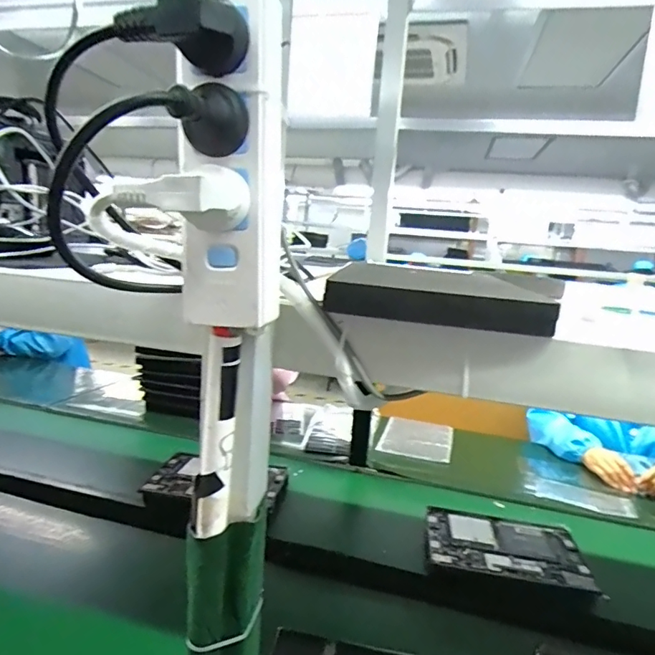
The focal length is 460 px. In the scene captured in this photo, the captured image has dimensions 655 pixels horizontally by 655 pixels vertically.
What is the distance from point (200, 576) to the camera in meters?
0.334

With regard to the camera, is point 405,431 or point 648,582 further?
point 405,431

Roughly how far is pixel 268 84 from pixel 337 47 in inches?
34.73

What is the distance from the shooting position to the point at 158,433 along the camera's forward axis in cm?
125.3

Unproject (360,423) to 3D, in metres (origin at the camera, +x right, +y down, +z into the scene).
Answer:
(0.074, 0.214, 1.025)

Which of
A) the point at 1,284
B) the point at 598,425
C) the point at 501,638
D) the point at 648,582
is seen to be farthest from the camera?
the point at 598,425

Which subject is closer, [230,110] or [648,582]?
[230,110]

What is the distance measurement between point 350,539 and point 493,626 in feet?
1.106

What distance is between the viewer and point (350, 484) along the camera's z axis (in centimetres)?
101.2

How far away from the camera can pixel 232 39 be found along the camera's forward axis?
240mm

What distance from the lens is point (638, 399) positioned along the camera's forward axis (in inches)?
11.74

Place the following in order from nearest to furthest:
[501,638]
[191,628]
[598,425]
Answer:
[191,628] < [501,638] < [598,425]

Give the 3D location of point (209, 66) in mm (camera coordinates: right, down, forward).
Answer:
(-63, -139, 246)

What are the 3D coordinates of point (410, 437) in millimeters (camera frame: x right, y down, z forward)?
(223, 296, 1246)

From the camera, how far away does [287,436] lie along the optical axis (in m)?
1.253

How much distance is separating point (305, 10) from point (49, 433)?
1.282 meters

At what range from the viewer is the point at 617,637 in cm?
66.7

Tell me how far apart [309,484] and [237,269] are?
0.813 metres

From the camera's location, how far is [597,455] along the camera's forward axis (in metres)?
1.164

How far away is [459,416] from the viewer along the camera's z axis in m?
1.934

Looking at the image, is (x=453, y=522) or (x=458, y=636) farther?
(x=453, y=522)

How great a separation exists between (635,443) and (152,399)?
1444 millimetres

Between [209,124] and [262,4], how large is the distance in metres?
0.073
